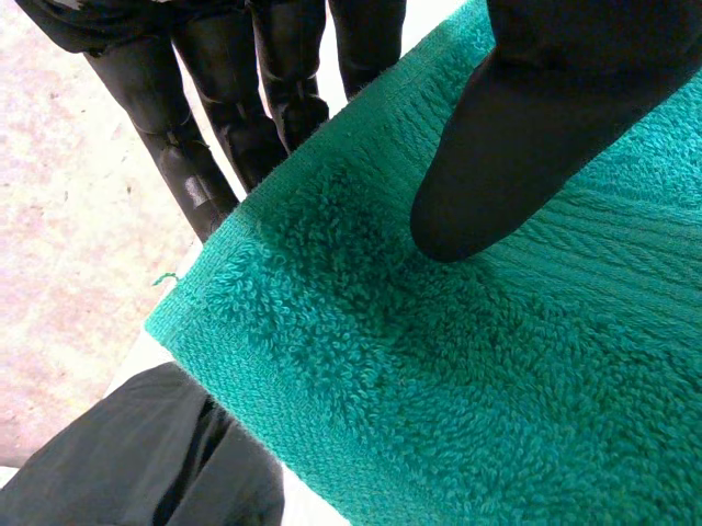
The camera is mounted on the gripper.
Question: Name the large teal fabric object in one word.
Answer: Towel

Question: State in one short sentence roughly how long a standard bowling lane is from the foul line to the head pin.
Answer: A standard bowling lane is about 60 feet (18.3 meters) from the foul line to the head pin.

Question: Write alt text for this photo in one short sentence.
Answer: Black robotic fingers at the edge of a teal terry towel, seen up close.

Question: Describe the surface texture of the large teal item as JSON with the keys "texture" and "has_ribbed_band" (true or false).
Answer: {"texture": "looped and fluffy", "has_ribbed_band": true}

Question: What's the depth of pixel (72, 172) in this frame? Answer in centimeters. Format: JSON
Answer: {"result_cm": 48.9}

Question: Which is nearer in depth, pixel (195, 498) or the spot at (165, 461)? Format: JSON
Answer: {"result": "pixel (195, 498)"}

